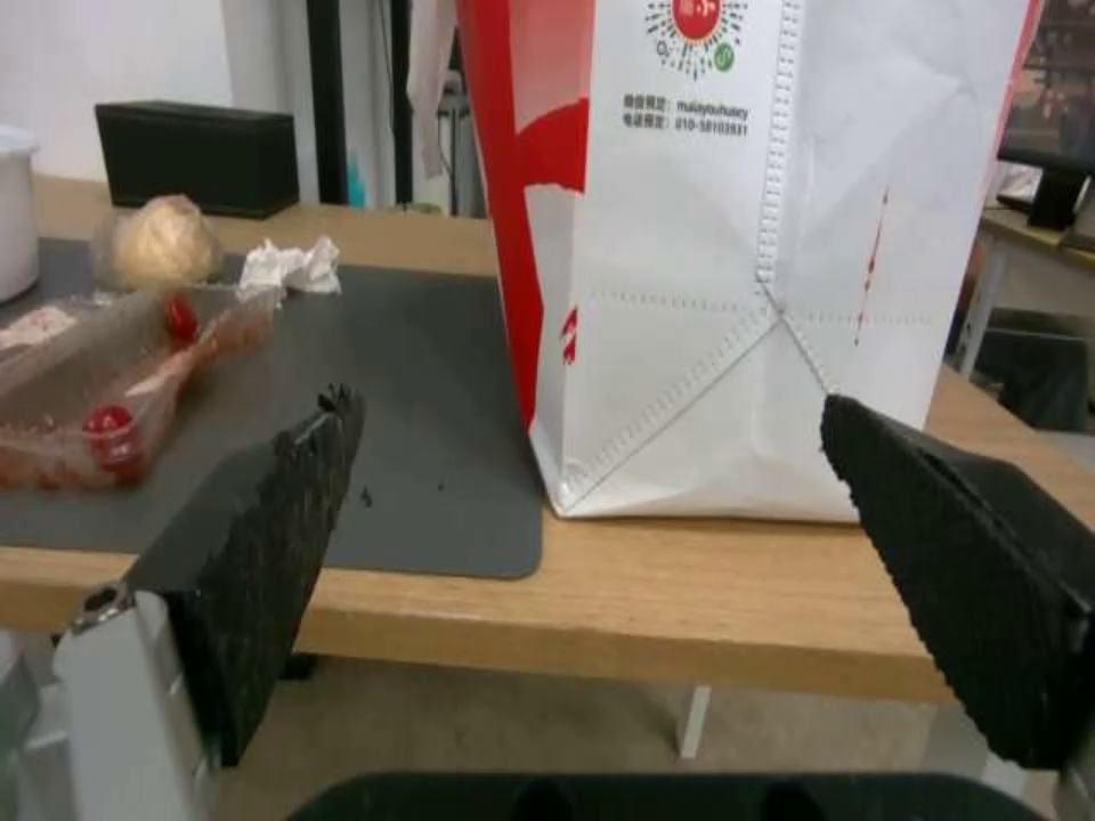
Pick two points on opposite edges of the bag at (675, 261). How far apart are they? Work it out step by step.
Physical size ≈ 24.1 cm
Edges: (499, 261), (966, 261)
Apparent size = 966 - 499 = 467 px
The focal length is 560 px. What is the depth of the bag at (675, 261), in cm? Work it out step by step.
Distance = focal length · physical size / apparent size = 560 · 24.1 / 467 = 28.9 cm
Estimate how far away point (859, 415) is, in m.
0.110
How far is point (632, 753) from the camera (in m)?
1.108
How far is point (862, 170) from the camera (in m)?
0.260
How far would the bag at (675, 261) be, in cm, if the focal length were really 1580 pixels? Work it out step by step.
Distance = focal length · physical size / apparent size = 1580 · 24.1 / 467 = 81.5 cm
